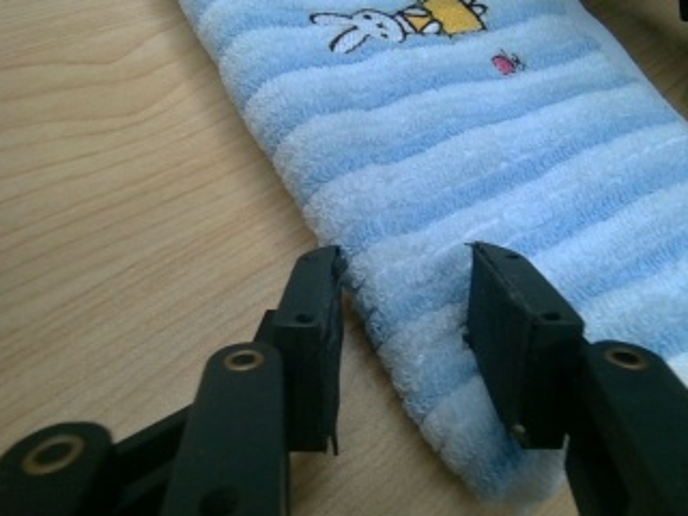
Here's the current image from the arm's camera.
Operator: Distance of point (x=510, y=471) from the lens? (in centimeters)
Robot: 8.1 cm
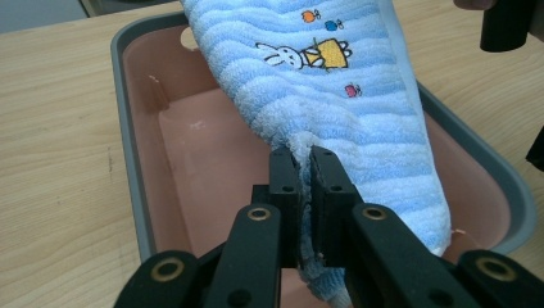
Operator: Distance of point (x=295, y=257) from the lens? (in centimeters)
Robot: 8.3 cm
